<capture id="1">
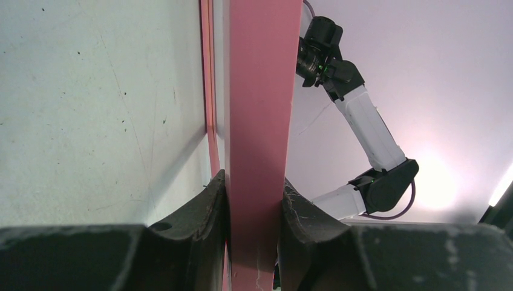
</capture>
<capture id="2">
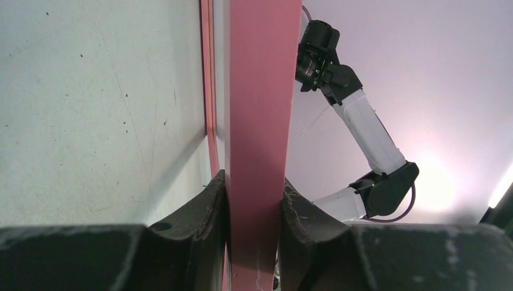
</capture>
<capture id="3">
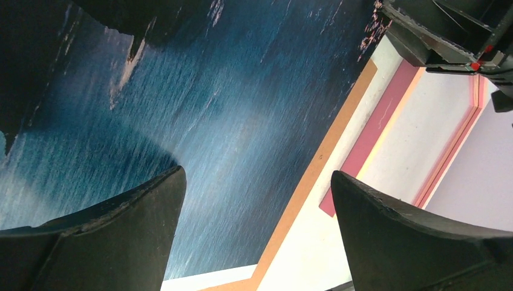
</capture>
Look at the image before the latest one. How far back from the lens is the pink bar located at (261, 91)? Its depth is about 3.2 inches.
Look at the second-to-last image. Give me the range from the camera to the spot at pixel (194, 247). 2.1 inches.
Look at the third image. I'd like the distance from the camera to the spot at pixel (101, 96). 4.4 inches from the camera.
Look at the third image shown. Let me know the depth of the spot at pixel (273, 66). I'd estimate 6.5 inches.
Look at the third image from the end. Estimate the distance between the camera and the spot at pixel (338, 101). It's 21.2 inches away.
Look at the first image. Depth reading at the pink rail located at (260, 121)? Somewhere near 3.3 inches.
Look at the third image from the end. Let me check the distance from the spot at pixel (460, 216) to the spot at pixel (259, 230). Approximately 42.4 inches.
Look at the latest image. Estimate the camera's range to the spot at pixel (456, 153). 23.9 inches from the camera.
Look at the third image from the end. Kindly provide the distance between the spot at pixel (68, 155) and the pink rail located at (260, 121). Around 4.9 inches, point to point.
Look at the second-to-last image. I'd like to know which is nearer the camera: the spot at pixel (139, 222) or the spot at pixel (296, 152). The spot at pixel (139, 222) is closest.
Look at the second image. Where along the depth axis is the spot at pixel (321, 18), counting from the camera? Close to 24.8 inches.
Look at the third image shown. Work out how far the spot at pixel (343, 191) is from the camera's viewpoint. Depth: 5.0 inches.
